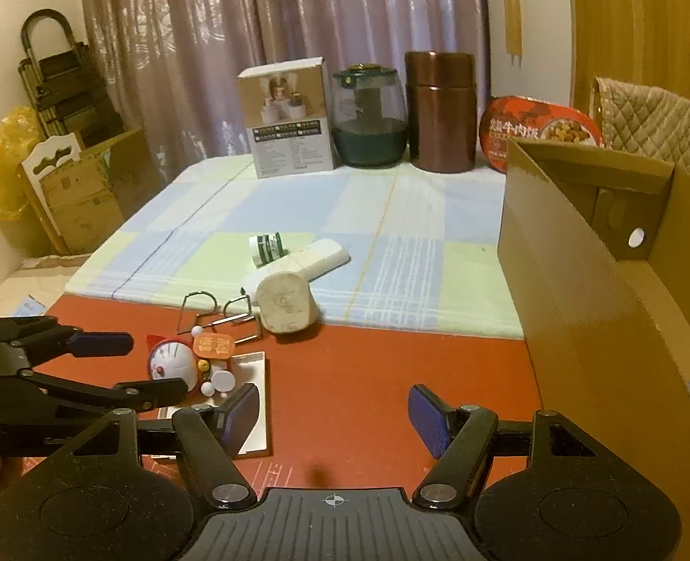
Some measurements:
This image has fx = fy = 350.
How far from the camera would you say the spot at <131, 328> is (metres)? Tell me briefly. Measured from the camera, the spot at <131, 328> is 0.325 metres away.
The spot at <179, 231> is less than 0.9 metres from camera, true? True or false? true
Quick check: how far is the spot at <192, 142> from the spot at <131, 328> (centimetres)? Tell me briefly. distance from the spot at <192, 142> to the spot at <131, 328> is roughly 153.3 centimetres
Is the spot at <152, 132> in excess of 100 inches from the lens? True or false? false
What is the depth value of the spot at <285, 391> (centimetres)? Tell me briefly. The z-distance from the camera to the spot at <285, 391> is 25.1 centimetres.
